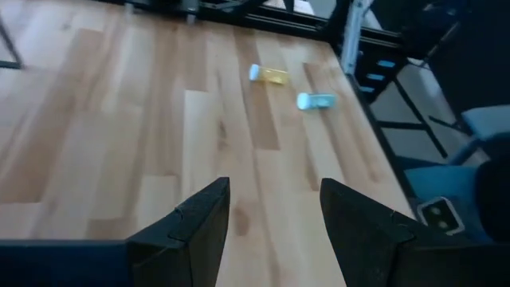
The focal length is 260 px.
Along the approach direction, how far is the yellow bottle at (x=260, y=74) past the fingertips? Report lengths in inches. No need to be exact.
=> That'd be 14 in.
